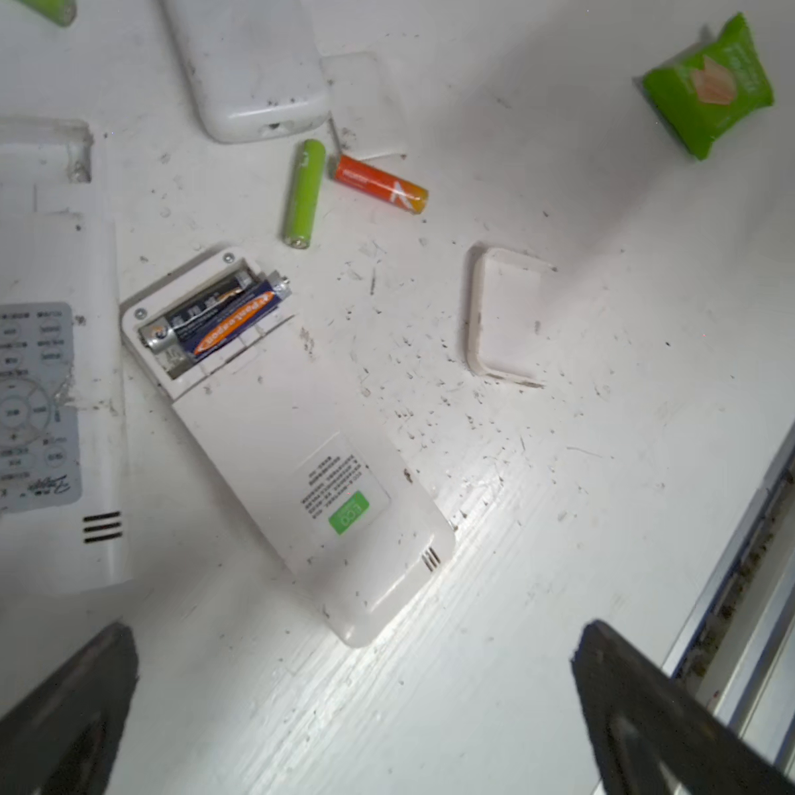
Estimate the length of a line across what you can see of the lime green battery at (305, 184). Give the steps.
True span ≈ 4.5 cm
Edges: (293, 247), (315, 139)
Span in the image = √((315 − 293)² + (247 − 139)²) = 110 px
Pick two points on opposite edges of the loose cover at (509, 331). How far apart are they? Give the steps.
True span ≈ 5.6 cm
Edges: (506, 379), (516, 252)
Span in the image = √((516 − 506)² + (379 − 252)²) = 127 px
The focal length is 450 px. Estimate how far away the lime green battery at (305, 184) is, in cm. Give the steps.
Distance from the camera = focal length × true span ÷ span in the image = 450 × 4.5 ÷ 110 = 18.4 cm
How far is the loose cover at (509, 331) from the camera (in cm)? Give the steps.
Distance from the camera = focal length × true span ÷ span in the image = 450 × 5.6 ÷ 127 = 19.8 cm
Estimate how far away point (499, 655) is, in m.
0.182
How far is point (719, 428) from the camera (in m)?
0.232
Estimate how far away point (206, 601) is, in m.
0.158
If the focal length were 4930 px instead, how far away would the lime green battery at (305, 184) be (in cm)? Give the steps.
Distance from the camera = focal length × true span ÷ span in the image = 4930 × 4.5 ÷ 110 = 201.7 cm
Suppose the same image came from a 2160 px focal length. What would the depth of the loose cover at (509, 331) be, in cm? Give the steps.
Distance from the camera = focal length × true span ÷ span in the image = 2160 × 5.6 ÷ 127 = 95.2 cm
